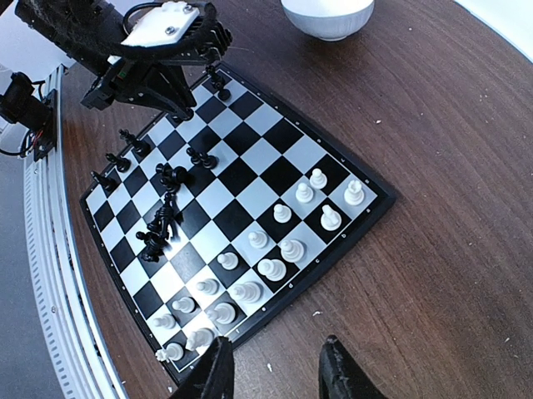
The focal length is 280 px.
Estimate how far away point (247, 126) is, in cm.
30.1
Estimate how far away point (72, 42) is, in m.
0.164
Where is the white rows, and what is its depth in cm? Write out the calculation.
Position in the image: (266, 265)
Edges: (257, 270), (286, 270)
Size in the image = 286 - 257 = 29 px
Physical size ≈ 2.5 cm
Distance from the camera = focal length · physical size / size in the image = 280 · 2.5 / 29 = 24.1 cm
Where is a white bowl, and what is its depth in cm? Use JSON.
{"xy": [326, 12], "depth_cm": 27.4}
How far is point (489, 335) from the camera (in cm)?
18.8
